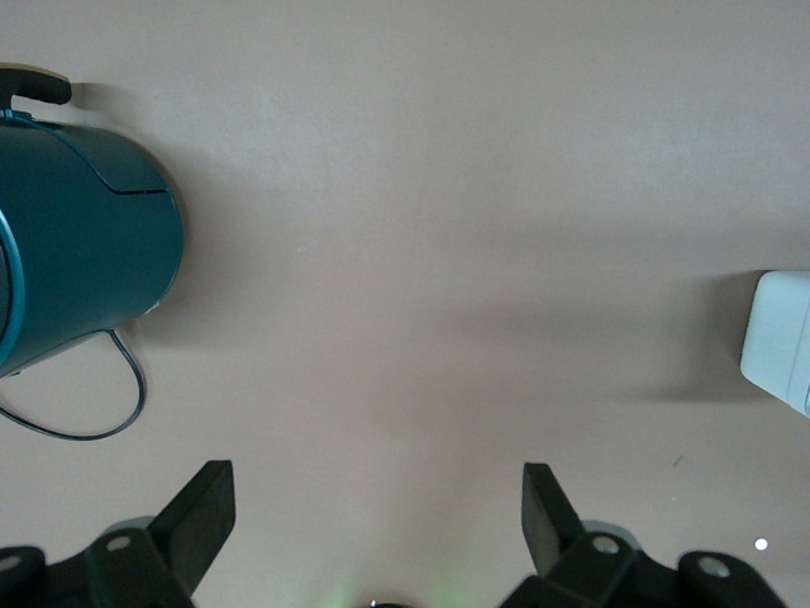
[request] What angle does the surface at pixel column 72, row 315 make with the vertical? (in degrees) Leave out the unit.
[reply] 0
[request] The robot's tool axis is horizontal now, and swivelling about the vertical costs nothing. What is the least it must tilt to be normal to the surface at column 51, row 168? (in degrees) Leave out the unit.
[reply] 3
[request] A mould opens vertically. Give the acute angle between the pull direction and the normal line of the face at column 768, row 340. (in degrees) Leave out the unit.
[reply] 89
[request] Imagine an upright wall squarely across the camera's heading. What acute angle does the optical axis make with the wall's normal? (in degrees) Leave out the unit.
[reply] 76
